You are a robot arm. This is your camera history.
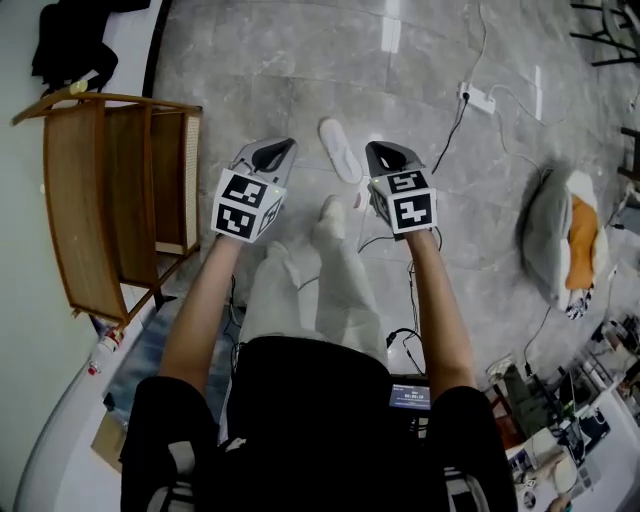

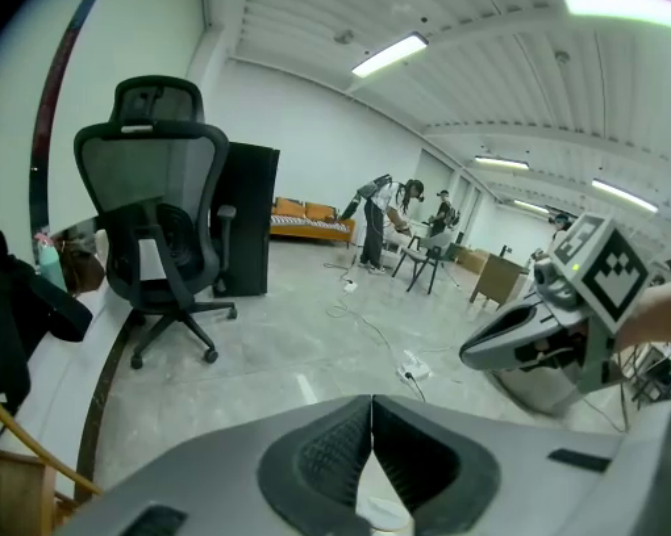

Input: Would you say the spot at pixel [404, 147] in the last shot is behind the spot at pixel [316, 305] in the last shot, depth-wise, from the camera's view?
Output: yes
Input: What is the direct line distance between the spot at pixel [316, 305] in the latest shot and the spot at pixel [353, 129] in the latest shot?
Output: Around 3.43 meters, point to point.
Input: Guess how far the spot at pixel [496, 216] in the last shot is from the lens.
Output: Approximately 5.09 meters.
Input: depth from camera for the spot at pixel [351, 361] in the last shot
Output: The spot at pixel [351, 361] in the last shot sits about 1.07 meters away.
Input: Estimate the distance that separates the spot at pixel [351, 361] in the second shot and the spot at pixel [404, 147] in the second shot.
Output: Looks like 4.47 meters.
